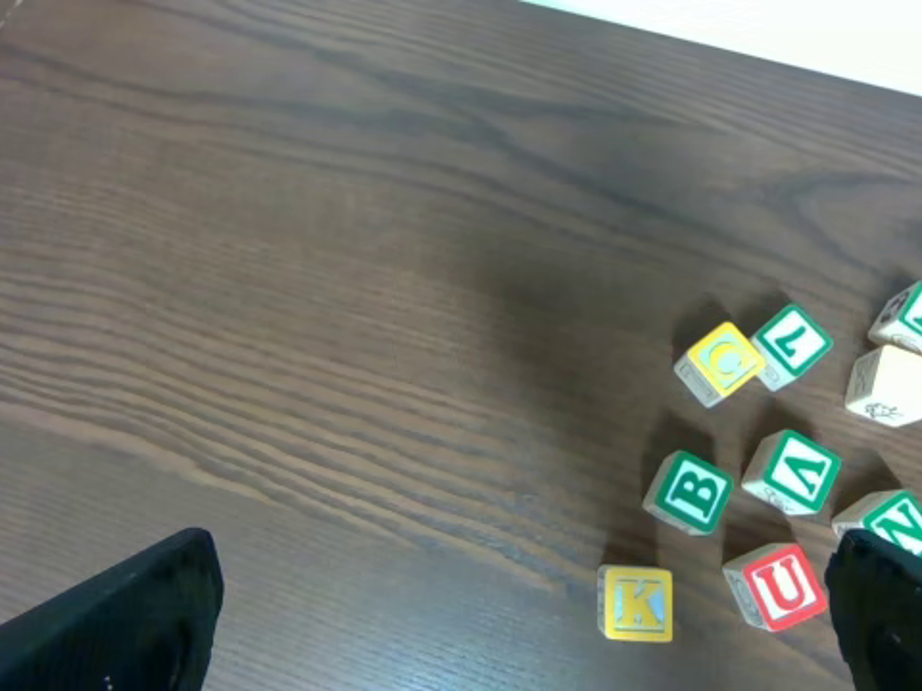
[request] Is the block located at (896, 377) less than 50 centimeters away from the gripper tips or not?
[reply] yes
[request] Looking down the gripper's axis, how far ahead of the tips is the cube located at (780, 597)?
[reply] 13.0 centimeters
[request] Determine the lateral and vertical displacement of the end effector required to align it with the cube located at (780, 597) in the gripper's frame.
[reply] right by 11.7 centimeters, then down by 15.1 centimeters
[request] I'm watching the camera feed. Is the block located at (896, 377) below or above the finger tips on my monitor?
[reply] above
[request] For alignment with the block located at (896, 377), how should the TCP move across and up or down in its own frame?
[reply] right by 18.6 centimeters, then down by 7.6 centimeters
